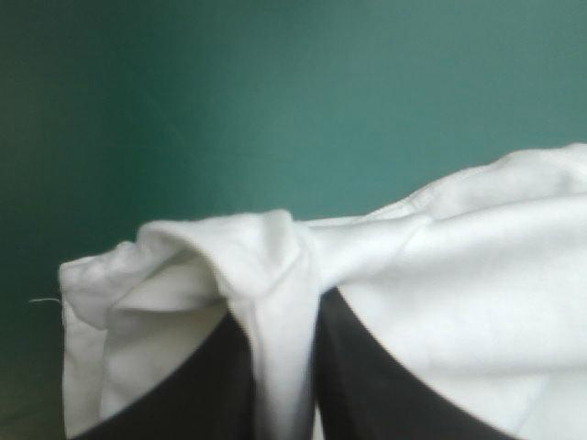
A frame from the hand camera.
Question: Next, the distance between point (332, 389) and point (529, 76).
[1] 183 millimeters [2] 389 millimeters [3] 86 millimeters
Answer: [1]

Question: Point (529, 76) — depth?
[1] 850 millimeters [2] 103 millimeters [3] 208 millimeters [4] 420 millimeters
Answer: [3]

Question: distance camera point (575, 126)
[1] 406 millimeters [2] 203 millimeters [3] 102 millimeters
Answer: [2]

Question: How far does the camera sit from point (535, 337)?
[1] 167 millimeters [2] 89 millimeters
Answer: [1]

